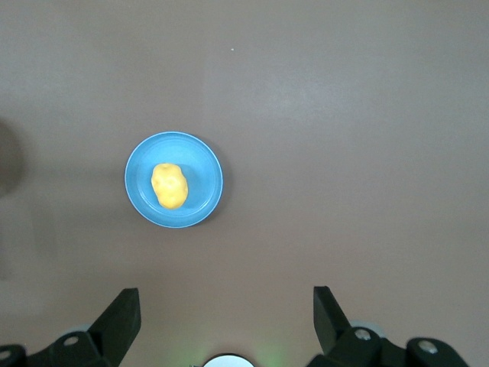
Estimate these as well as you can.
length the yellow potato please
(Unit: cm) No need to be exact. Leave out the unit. 9
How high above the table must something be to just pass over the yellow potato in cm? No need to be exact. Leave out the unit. 6
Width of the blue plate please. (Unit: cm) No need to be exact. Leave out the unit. 20
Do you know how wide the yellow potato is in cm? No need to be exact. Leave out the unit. 6
